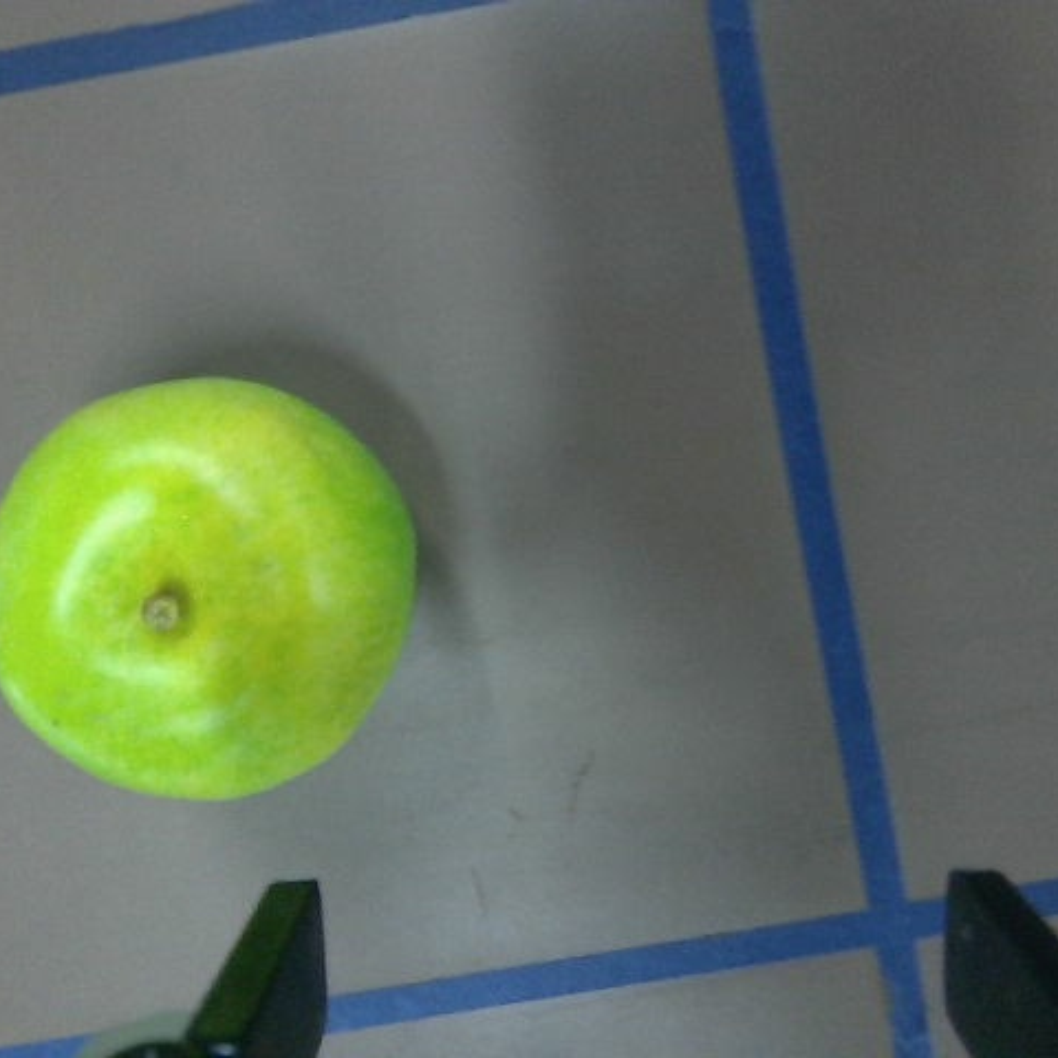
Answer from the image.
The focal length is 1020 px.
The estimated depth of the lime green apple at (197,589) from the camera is 19 cm.
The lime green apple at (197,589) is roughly 8 cm across.
